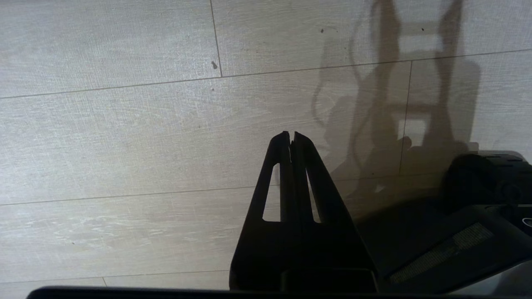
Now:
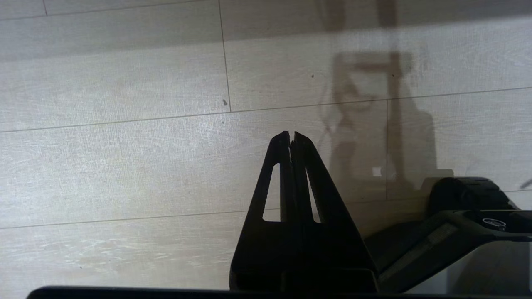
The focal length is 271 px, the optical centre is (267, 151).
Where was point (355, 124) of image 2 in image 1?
[370, 91]
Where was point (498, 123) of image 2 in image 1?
out of view
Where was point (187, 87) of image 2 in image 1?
[166, 45]
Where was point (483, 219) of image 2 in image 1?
[523, 219]
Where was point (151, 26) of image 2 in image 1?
out of view
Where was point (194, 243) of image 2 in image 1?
[189, 219]
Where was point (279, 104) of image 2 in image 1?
[280, 67]
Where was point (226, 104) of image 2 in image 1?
[216, 67]
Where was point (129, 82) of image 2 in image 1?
[94, 40]
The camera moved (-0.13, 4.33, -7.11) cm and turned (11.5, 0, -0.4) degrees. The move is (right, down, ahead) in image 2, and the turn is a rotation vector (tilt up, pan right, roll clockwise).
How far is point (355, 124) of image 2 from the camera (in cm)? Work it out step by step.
Match in image 1: (370, 91)
Lens distortion: small
Corrected for the turn = (370, 91) rotated by (-11.5, 0, 0.4) degrees = (368, 147)
Parallax in y = 147 - 124 = 23 px
Pixels from centre = 147 - 151 = -4 px
Depth = (focal length · move down - pixels from centre · move ahead) / parallax = (271 · 4.33 - (-4) · (-7.11)) / 23 = (1173.43 - 28.44) / 23 = 1144.99 / 23 = 49.8 cm
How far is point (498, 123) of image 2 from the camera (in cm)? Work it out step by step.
Match in image 1: out of view, so can't triangulate
Estimated depth ≈ 49.7 cm
